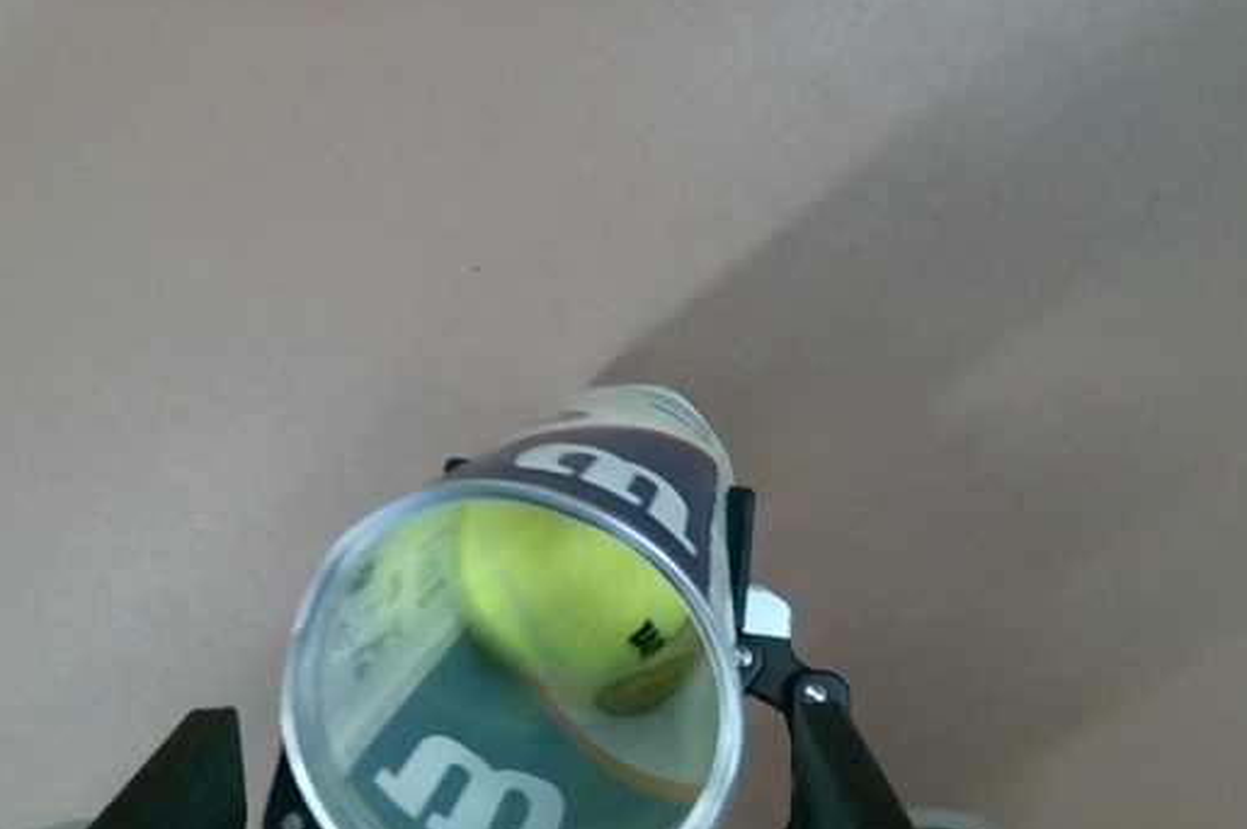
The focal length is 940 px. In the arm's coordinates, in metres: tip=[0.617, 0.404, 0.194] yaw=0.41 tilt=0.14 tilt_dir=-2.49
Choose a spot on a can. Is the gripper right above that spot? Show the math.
Can: pixel (496, 801)
Where the gripper would land: (565, 605)
Gap right in the picture ~ -0.007 m
Gap up in the picture ~ -0.024 m
Picture right, in the arm's axes = (cos(yaw), sin(yaw)) = (cos(0.41), sin(0.41)) = (0.917, 0.399)
Picture up, in the arm's axes = (-sin(yaw), cos(yaw)) = (-0.399, 0.917)
Move = gap right * picture right + gap up * picture up = -0.007 * (0.917, 0.399) + (-0.024) * (-0.399, 0.917) = (0.003, -0.025) m
Target = tip + move = (0.617, 0.404) + (0.003, -0.025) = (0.620, 0.379) m
Length of the move = sqrt(0.003**2 + (-0.025)**2) = 0.025 m
Lined up (within 0.02 m)? 0.025 >= 0.02, so no
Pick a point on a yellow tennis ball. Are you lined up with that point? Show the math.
Yellow tennis ball: pixel (564, 582)
Where the gripper would land: (565, 605)
Gap right in the picture ~ 0.000 m
Gap up in the picture ~ 0.005 m
Picture right, in the arm's axes = (cos(yaw), sin(yaw)) = (cos(0.41), sin(0.41)) = (0.917, 0.399)
Picture up, in the arm's axes = (-sin(yaw), cos(yaw)) = (-0.399, 0.917)
Move = gap right * picture right + gap up * picture up = 0.000 * (0.917, 0.399) + 0.005 * (-0.399, 0.917) = (-0.002, 0.005) m
Target = tip + move = (0.617, 0.404) + (-0.002, 0.005) = (0.615, 0.409) m
Length of the move = sqrt((-0.002)**2 + 0.005**2) = 0.005 m
Lined up (within 0.02 m)? 0.005 < 0.02, so yes
